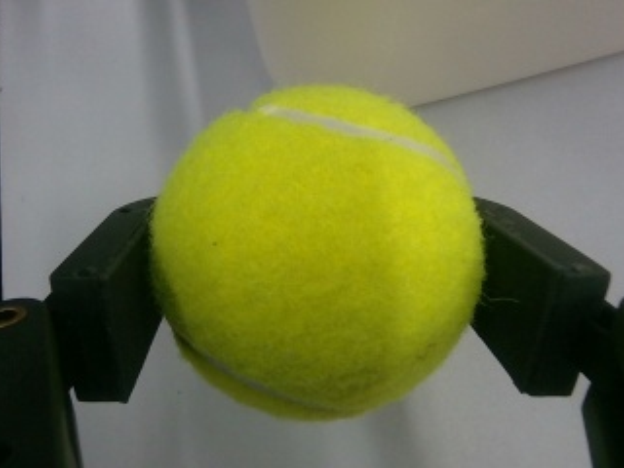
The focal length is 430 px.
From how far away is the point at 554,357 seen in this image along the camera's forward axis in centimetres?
7.8

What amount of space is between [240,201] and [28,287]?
5.83 inches

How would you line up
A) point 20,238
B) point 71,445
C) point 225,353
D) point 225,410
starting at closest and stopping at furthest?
point 71,445 → point 225,353 → point 225,410 → point 20,238

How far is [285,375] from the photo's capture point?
71 millimetres

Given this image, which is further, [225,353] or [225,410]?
[225,410]

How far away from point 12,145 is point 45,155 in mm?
19

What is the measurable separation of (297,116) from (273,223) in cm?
2.1

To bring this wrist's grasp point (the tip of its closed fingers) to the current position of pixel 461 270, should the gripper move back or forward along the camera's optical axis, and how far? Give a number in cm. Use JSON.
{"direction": "back", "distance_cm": 3.6}

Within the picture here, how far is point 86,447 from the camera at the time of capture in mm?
150

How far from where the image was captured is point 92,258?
0.236 ft

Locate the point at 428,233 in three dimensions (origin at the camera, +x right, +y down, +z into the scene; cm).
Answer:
(1.9, 0.0, 7.3)

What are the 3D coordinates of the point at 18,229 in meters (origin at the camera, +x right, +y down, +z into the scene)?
(-0.129, -0.002, 0.176)

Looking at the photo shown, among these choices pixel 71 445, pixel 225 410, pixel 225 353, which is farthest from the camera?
pixel 225 410

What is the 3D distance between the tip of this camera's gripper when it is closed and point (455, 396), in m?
0.080

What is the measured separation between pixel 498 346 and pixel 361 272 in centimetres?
4.0

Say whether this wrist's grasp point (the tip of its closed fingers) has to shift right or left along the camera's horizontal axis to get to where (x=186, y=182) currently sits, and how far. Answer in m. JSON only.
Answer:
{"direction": "left", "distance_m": 0.023}

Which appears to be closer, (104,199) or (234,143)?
(234,143)

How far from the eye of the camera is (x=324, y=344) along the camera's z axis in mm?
69

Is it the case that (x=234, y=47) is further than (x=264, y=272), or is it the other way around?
(x=234, y=47)

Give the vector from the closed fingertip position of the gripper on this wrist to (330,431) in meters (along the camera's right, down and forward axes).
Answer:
(0.007, 0.063, 0.036)

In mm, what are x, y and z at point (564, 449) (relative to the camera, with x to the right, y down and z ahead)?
(82, 71, 145)

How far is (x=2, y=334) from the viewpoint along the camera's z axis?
62 mm

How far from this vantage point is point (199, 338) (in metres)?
0.075

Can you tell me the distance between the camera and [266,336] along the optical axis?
0.070m

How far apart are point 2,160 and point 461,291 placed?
8.13 inches

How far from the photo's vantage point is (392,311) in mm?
70

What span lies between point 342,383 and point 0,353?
53 millimetres
